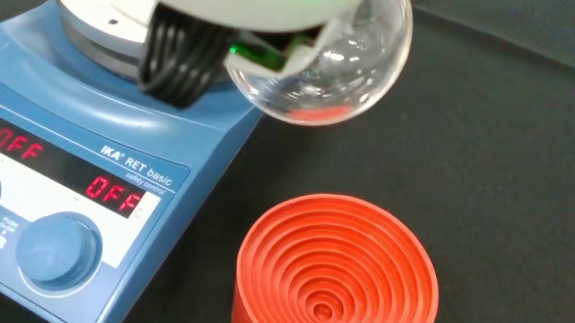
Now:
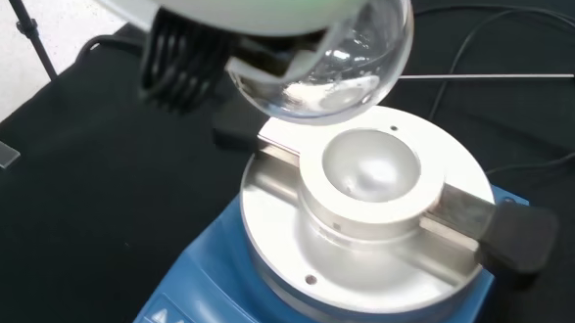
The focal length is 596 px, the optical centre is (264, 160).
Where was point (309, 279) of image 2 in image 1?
[111, 21]
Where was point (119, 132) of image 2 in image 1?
out of view
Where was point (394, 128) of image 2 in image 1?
out of view
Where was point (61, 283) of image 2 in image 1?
out of view
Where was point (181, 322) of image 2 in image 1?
out of view
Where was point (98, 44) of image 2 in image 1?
out of view
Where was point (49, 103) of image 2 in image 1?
out of view
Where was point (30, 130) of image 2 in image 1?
out of view
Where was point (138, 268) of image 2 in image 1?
out of view
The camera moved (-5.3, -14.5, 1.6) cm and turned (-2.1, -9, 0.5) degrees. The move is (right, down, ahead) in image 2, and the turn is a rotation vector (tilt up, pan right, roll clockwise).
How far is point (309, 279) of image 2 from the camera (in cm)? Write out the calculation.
Same point in image 1: (111, 21)
Lens distortion: small
Corrected for the turn = (111, 21) rotated by (2.1, 9, -0.5) degrees = (206, 3)
Disparity in y = 3 - 279 = -276 px
Pixels from centre = 3 - 160 = -157 px
Depth = (focal length · move down - pixels from centre · move ahead) / disparity = (596 · (-14.5) - (-157) · 1.6) / (-276) = (-8642 - (-251.2)) / (-276) = -8390.8 / (-276) = 30.4 cm
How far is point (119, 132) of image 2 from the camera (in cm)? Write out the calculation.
Same point in image 1: out of view, so can't triangulate
Depth ≈ 50.5 cm
